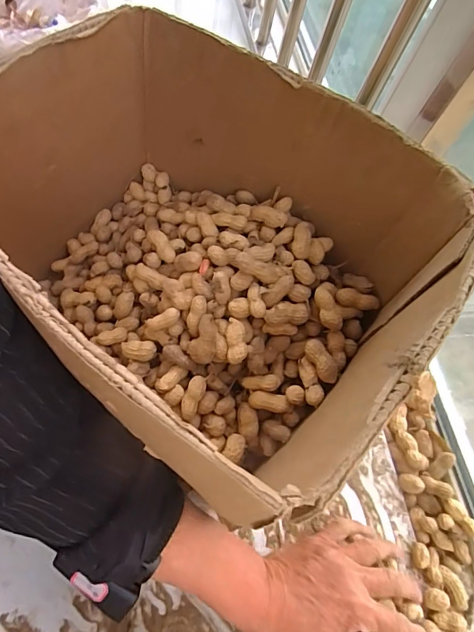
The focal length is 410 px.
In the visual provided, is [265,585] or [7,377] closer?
[7,377]

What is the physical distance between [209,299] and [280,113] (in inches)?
6.50

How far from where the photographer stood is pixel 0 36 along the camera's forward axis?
15.38 inches

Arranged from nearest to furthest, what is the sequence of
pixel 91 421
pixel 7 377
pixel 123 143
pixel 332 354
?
pixel 7 377
pixel 91 421
pixel 332 354
pixel 123 143

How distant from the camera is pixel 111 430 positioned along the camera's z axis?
0.932 feet

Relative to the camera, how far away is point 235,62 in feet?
0.98

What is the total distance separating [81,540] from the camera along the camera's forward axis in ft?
0.91

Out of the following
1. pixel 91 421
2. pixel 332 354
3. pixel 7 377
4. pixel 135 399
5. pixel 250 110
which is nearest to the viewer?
pixel 135 399

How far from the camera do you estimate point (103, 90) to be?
353 mm

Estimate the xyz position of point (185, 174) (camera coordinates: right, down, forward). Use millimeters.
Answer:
(-57, -160, 434)

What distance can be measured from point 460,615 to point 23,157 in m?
0.56

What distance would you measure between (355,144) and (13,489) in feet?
1.07

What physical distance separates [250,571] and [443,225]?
298 mm

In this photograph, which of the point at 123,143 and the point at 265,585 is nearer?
the point at 265,585

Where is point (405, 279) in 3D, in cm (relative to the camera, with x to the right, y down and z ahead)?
(13.4, -3.3, 34.2)

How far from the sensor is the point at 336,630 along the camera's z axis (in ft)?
1.13

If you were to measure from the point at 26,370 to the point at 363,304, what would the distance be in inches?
10.84

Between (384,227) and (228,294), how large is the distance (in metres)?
0.14

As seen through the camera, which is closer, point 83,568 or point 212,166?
point 83,568

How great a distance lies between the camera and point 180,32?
0.992ft

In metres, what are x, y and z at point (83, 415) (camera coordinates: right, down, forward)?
(-0.101, 0.063, 0.266)

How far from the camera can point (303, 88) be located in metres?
0.29

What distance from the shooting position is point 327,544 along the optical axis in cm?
39.2
